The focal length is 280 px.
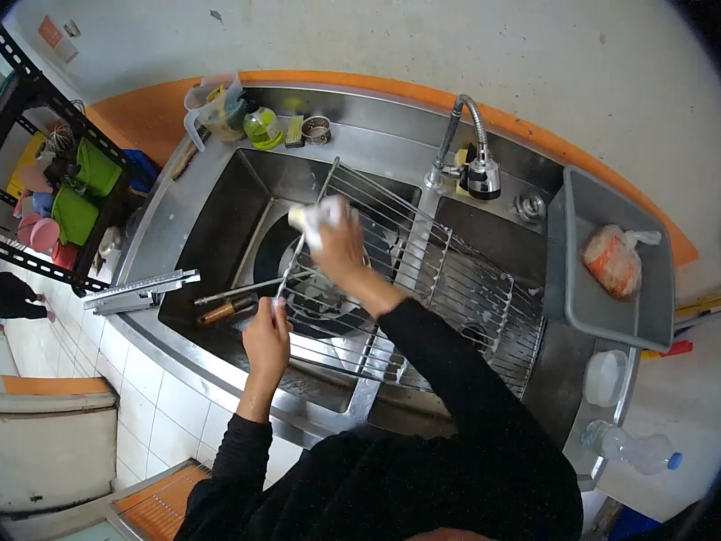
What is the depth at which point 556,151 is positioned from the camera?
0.474 m

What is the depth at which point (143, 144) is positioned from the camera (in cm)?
105.9

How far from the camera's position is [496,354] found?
2.122ft

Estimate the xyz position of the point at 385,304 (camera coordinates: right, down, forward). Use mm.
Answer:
(36, 47, 391)

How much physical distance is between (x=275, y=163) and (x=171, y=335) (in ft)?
1.976

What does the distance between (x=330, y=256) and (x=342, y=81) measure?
43.4 centimetres

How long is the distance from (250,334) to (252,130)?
0.505 m

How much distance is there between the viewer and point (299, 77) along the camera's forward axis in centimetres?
52.4

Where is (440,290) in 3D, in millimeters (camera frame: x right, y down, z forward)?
(163, 39, 543)

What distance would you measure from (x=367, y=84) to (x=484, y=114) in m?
0.265

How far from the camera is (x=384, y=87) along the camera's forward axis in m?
0.507

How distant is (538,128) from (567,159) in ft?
0.338

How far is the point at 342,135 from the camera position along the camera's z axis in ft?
2.110

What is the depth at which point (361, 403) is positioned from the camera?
48.1 centimetres

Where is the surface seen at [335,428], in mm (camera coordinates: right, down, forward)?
(-45, 309, 475)

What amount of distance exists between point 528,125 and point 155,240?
0.962 metres

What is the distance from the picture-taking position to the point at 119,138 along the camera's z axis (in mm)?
967

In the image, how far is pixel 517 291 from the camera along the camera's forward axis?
27.71 inches
